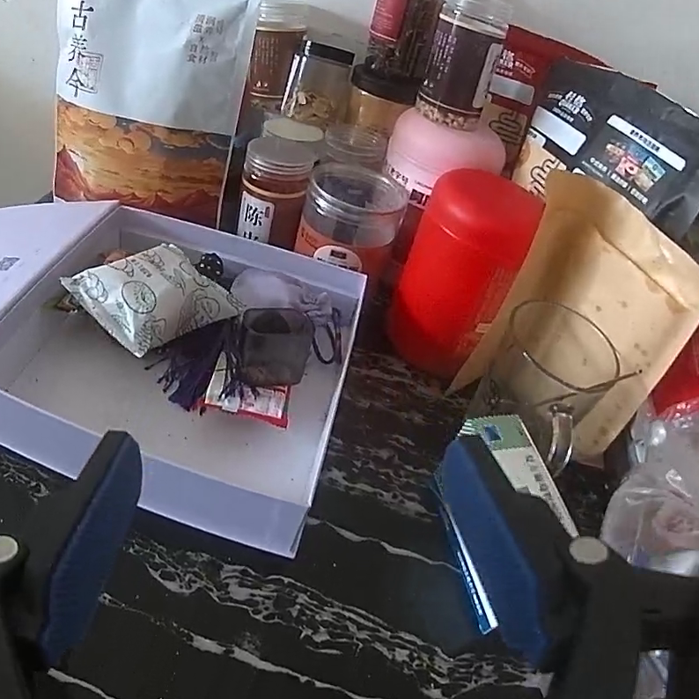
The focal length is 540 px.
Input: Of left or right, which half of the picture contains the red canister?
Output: right
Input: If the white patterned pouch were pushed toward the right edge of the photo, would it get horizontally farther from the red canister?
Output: no
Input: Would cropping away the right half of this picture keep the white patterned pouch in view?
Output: yes
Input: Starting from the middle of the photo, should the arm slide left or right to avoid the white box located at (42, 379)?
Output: right
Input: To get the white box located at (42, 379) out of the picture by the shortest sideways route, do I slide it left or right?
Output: left
